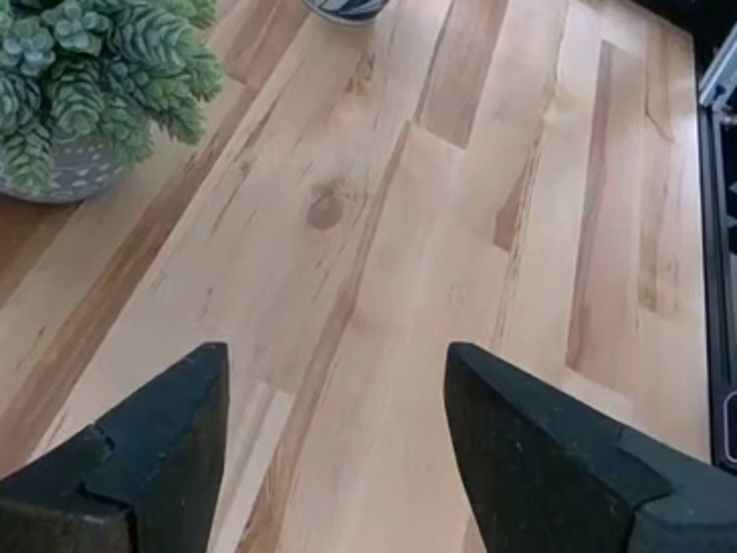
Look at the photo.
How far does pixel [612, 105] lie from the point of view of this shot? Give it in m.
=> 0.533
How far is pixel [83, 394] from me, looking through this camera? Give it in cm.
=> 25.8
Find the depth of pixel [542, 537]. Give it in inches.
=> 3.2
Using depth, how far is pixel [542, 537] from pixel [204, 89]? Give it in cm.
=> 21.7
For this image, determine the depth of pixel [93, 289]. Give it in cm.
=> 28.1
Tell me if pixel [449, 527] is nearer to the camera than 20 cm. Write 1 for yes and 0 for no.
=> 0
